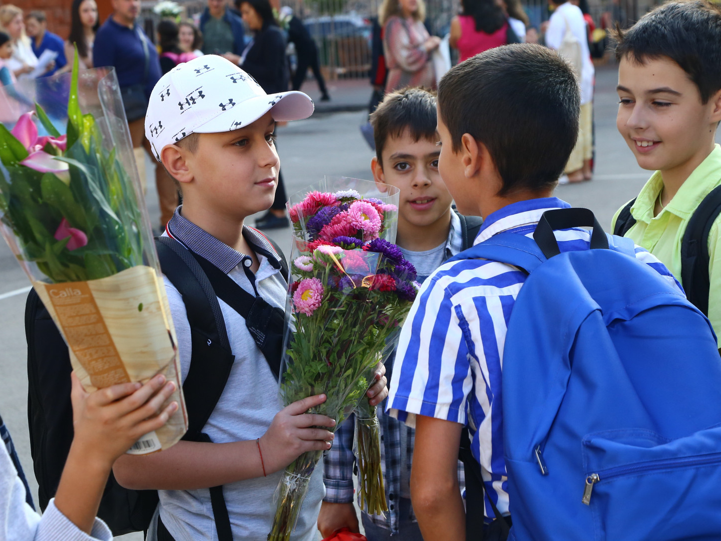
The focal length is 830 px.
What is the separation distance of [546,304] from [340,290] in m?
0.52

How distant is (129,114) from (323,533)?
6.13 m

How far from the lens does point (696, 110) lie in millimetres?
2392

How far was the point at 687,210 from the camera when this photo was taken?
2.30 m

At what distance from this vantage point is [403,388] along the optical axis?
167 centimetres

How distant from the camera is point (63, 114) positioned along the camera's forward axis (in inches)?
54.2

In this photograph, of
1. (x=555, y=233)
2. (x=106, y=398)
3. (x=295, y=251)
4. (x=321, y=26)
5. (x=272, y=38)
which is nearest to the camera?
(x=106, y=398)

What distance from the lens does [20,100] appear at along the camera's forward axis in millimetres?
1365

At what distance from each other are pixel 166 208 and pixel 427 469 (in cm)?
693

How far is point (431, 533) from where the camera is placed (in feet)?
5.62

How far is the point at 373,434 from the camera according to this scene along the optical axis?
7.45 ft

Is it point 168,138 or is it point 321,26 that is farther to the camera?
point 321,26

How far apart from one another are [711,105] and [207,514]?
1809mm

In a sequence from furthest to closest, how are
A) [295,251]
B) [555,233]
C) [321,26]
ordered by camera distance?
[321,26]
[295,251]
[555,233]

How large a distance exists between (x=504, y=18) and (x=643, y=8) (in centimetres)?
2310

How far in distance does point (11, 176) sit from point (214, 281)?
0.79m

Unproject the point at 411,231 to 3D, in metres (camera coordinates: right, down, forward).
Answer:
(0.17, -0.13, 2.81)

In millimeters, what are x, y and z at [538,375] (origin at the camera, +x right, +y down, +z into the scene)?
(325, 191, 1507)

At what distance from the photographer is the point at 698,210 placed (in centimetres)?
221

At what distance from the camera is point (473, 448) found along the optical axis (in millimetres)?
1718

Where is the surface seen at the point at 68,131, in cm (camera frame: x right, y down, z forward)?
(-46, -22, 131)

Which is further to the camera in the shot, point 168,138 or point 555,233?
point 168,138
